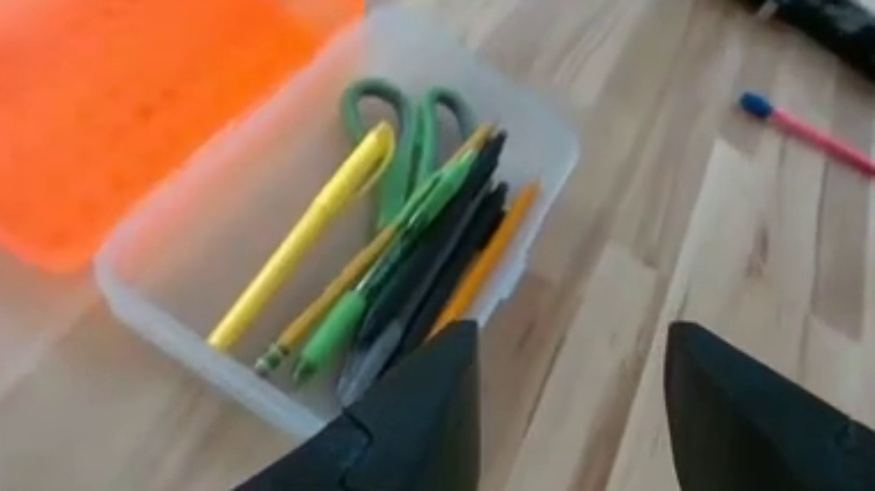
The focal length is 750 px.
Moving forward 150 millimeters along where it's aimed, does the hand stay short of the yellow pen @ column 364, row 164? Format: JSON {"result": true}
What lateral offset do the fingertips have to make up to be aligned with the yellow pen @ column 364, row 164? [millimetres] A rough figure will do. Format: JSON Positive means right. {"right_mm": -82}
